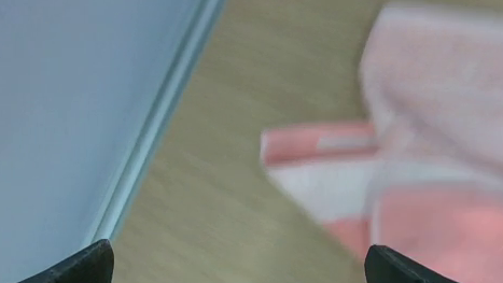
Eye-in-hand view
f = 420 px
### For the next grasp on the towels at pixel x=467, y=141, shift left or shift right?
right

### What's the along-axis gap between the gripper tips and the towels at pixel x=467, y=141 in m? Leave out the unit.
0.188

